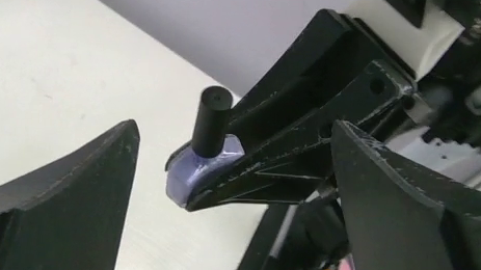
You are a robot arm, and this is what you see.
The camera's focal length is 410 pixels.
The gripper should line up with the purple bottle; which way should it move sideways? Left
Assuming the gripper does not move, does the black cap near [210, 130] need to slide leftward to line up with it? True or false? False
